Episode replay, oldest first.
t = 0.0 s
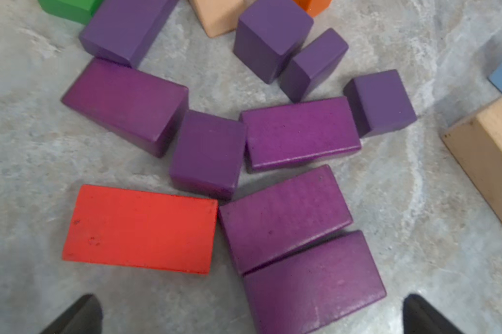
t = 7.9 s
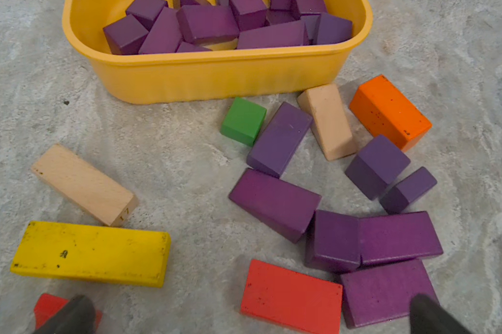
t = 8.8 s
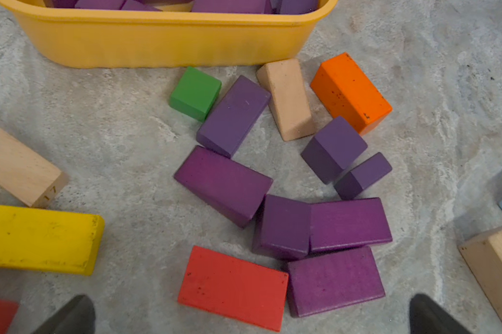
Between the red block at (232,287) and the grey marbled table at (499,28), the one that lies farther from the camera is the grey marbled table.
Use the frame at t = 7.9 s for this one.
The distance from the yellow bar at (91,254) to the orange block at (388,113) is 23.5cm.
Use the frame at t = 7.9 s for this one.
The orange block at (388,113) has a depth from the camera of 26.5cm.
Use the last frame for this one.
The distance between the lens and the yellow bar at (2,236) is 17.6cm.
